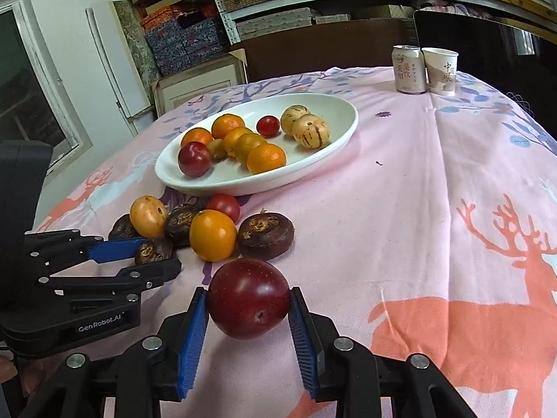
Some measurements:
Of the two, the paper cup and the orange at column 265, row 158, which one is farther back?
paper cup
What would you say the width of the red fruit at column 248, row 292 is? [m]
0.037
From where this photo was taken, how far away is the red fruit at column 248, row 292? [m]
0.107
